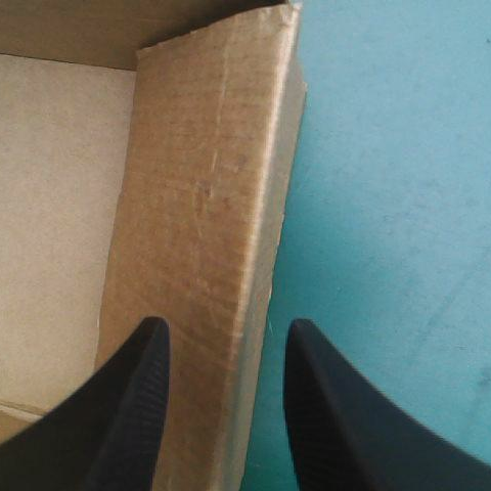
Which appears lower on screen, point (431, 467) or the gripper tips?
Point (431, 467) is lower in the frame.
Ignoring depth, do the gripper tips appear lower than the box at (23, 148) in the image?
Yes.
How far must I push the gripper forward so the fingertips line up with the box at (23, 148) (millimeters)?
146 mm.
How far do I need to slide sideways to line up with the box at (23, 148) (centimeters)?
My estimate is 10.0 cm left.
